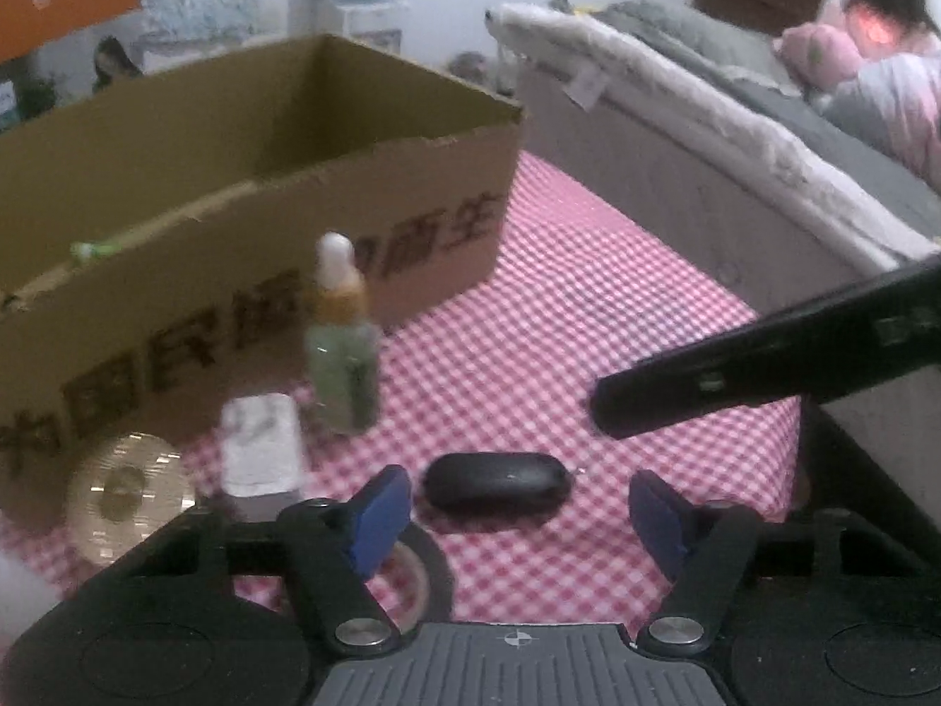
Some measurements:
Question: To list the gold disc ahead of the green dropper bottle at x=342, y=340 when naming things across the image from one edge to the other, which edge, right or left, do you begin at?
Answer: Left

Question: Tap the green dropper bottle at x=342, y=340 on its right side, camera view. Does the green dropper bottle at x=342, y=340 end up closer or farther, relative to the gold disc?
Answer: Closer

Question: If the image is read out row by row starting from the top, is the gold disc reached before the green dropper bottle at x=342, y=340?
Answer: No

